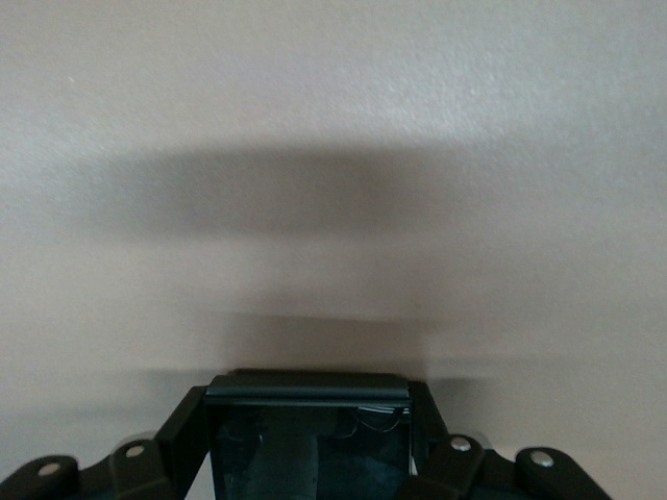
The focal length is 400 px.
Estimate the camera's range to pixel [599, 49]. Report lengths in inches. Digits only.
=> 5
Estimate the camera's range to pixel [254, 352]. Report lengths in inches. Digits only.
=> 6
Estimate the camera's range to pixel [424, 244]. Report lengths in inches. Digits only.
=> 5
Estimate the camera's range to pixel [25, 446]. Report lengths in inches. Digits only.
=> 7
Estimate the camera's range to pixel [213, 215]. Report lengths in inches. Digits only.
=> 6
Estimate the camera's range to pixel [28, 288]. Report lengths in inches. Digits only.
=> 6
